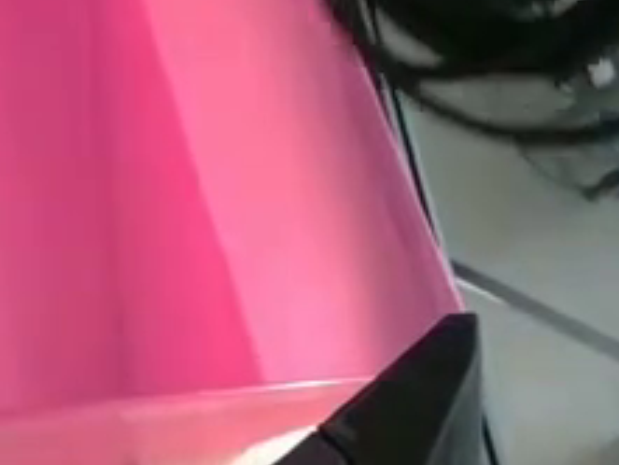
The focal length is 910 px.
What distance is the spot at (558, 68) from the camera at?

Around 17.5 cm.

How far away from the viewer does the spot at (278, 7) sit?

Around 31.0 cm.

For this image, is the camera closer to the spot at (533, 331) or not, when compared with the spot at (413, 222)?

No.

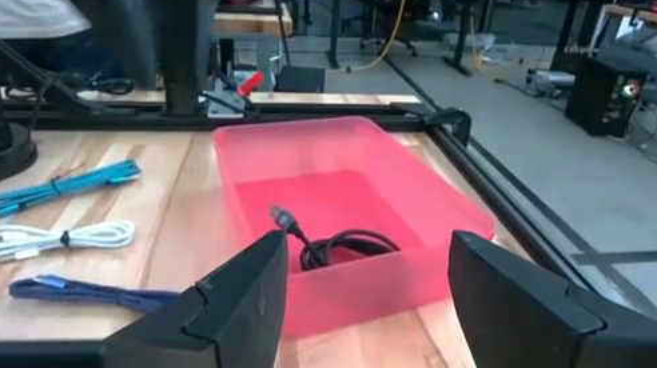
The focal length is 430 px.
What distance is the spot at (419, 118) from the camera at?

Around 68.2 cm.

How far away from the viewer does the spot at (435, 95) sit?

Around 361.6 cm.

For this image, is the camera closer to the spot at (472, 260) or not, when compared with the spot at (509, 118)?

Yes.

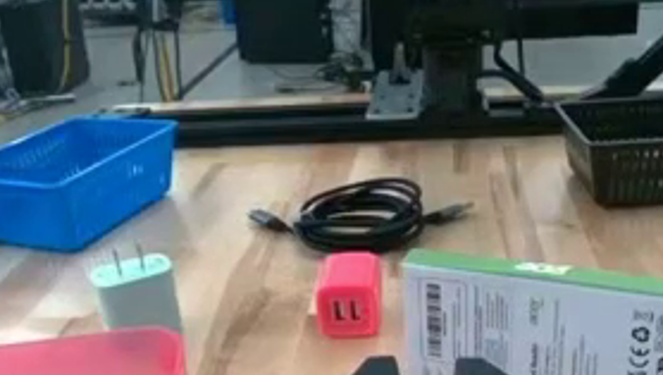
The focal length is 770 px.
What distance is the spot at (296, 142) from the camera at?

Around 77.0 cm.

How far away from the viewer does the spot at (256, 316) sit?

Around 48.6 cm.

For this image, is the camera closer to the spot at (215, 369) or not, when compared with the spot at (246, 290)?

Yes.

